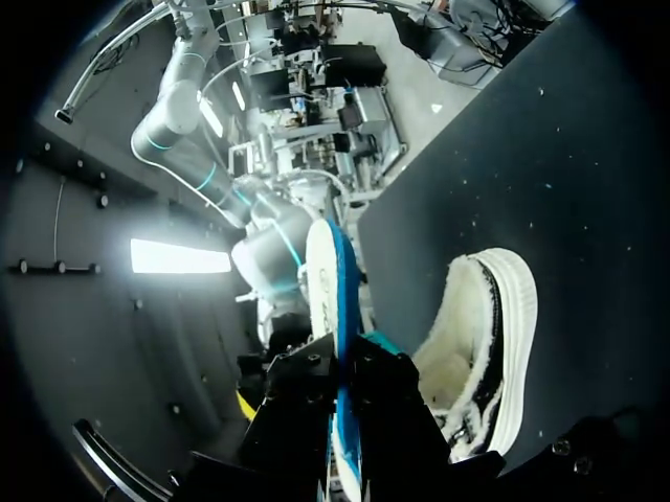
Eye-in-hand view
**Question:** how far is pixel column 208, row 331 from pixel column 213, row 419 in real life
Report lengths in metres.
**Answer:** Approx. 1.65 m

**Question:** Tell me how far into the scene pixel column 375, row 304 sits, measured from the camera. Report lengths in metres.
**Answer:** Approx. 0.69 m

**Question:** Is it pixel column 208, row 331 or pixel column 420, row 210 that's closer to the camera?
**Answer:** Pixel column 420, row 210

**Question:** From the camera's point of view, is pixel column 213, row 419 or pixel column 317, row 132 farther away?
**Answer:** Pixel column 213, row 419

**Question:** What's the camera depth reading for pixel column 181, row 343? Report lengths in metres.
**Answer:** Approx. 2.50 m

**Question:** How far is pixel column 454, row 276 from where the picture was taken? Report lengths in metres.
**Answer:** Approx. 0.17 m

